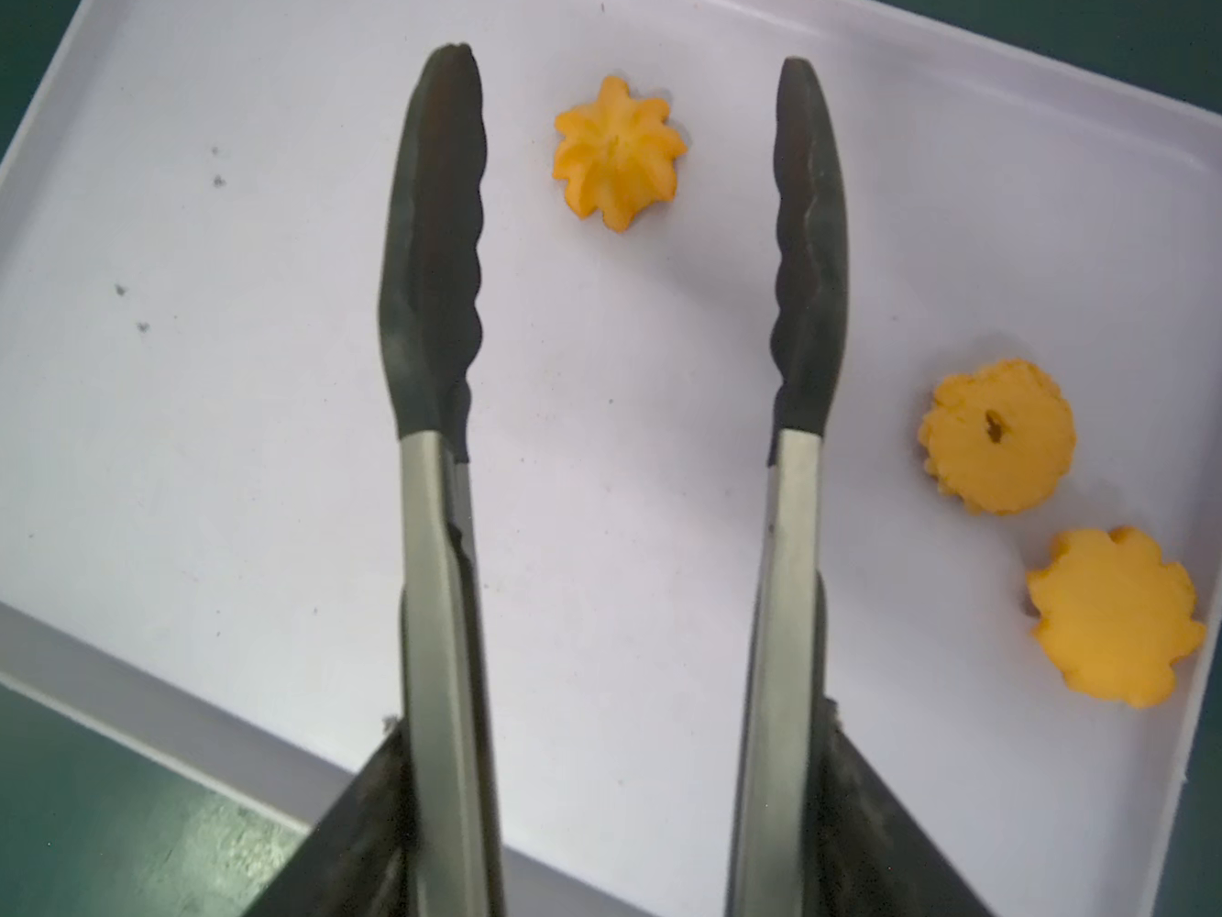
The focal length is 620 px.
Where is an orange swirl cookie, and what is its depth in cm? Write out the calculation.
Location: (997, 426)
Edges: (926, 460), (1072, 418)
Span in the image = √((1072 - 926)² + (460 - 418)²) = 152 px
True span ≈ 4.5 cm
Distance from the camera = focal length × true span / span in the image = 620 × 4.5 / 152 = 18.4 cm
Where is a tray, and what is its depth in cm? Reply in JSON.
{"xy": [117, 502], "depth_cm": 19.8}
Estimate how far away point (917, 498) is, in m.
0.186
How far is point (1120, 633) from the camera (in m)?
0.164
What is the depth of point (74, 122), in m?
0.219
